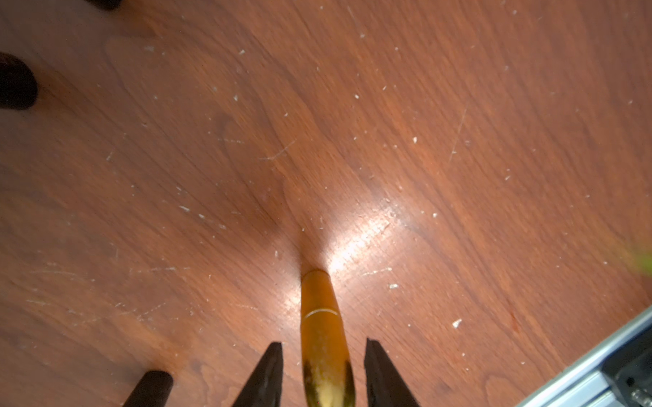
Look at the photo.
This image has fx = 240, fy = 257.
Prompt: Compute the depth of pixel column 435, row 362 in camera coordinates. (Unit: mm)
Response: It's about 169 mm away.

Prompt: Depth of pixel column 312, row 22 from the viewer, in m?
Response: It's about 0.11 m away.

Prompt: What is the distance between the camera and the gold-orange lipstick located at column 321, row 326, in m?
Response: It's roughly 0.10 m from the lens.

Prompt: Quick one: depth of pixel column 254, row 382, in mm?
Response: It's about 67 mm away.

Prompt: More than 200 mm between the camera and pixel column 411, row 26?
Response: nope

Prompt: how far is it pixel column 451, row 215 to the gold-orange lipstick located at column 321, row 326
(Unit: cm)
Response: 10 cm or so.

